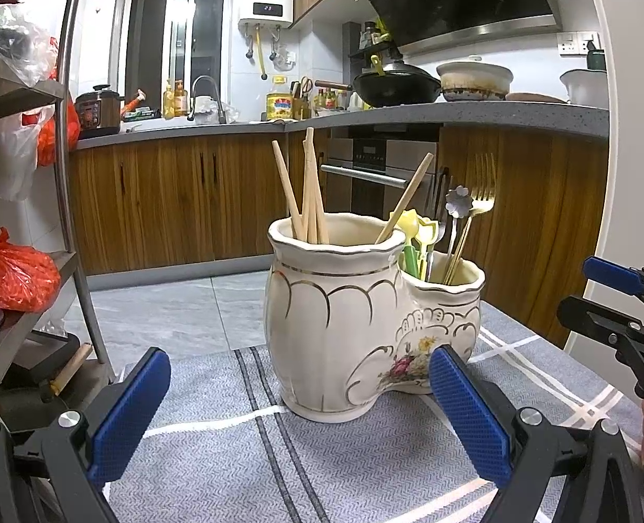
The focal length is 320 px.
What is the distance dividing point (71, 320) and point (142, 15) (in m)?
2.023

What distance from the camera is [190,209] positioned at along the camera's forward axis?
1.486 meters

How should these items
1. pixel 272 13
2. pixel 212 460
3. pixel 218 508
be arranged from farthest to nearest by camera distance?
1. pixel 272 13
2. pixel 212 460
3. pixel 218 508

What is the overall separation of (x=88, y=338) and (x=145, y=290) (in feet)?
1.536

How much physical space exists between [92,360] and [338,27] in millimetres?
2220

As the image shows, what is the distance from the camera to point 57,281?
0.475 metres

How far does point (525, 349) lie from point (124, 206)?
1.608 meters

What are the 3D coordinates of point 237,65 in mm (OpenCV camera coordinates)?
(-536, -1303, 1806)

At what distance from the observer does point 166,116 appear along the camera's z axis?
68.74 inches

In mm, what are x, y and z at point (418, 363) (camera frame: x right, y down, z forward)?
(70, 72, 217)

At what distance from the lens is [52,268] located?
480 mm

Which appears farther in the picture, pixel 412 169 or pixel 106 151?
pixel 106 151

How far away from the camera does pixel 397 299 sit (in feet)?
0.630

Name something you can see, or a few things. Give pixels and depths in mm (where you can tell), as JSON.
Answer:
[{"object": "grey striped cloth", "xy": [249, 495], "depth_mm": 149}, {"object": "steel shelf rack", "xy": [55, 91], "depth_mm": 460}, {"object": "gold fork", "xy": [484, 191]}, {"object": "flower-head spoon", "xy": [458, 204], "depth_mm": 271}, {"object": "cream ceramic double-pot holder", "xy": [343, 317], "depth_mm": 174}]

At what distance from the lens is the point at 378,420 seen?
0.216 meters

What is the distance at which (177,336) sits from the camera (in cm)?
114.0

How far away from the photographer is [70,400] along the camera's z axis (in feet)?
1.916

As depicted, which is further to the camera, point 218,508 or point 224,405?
point 224,405
